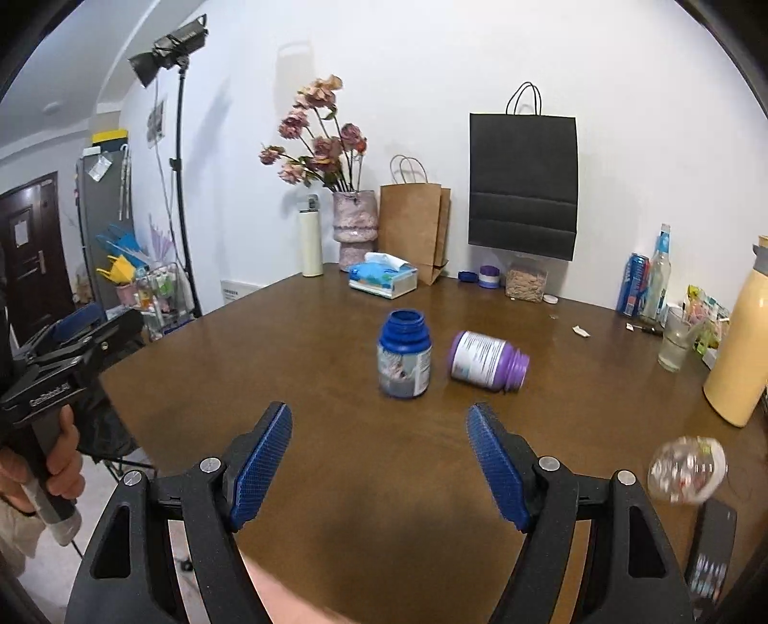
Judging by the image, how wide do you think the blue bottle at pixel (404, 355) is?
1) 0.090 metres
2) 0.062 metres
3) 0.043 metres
2
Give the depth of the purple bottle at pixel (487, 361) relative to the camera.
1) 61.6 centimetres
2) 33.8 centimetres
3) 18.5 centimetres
2
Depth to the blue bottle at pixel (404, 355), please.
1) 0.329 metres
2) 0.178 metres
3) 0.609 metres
1
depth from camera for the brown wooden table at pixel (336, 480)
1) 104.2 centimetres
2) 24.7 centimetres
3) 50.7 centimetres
2
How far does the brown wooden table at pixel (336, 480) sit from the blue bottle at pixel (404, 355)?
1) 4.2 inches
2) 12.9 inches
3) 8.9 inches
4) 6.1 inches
4
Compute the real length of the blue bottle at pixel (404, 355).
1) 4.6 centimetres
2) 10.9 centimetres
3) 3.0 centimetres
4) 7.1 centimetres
2
